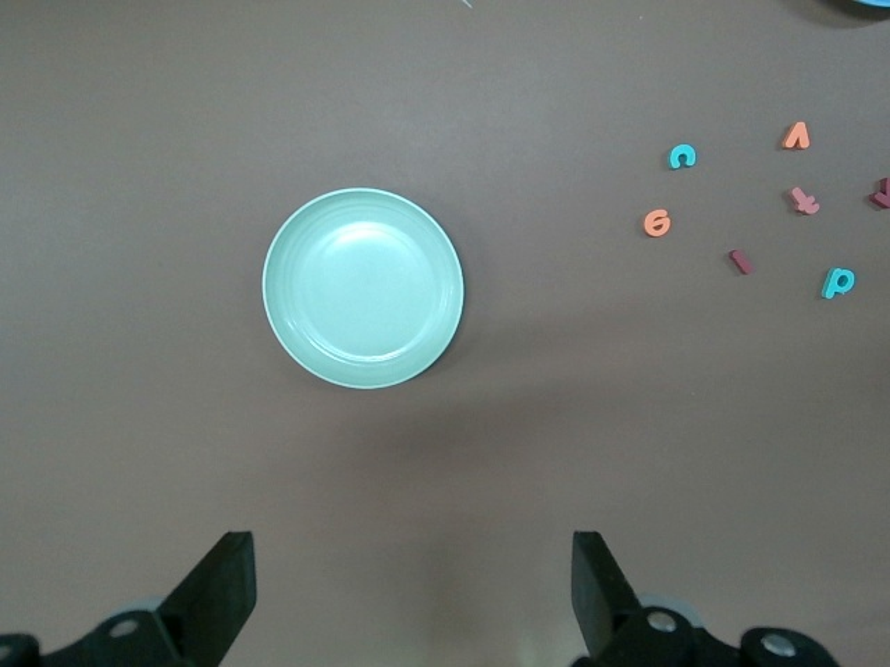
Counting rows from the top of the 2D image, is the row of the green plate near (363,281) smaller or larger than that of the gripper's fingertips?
smaller
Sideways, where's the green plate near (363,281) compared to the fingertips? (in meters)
0.077 m to the left
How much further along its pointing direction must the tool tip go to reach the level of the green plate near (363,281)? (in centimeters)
38.9 cm
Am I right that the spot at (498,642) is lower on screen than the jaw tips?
yes
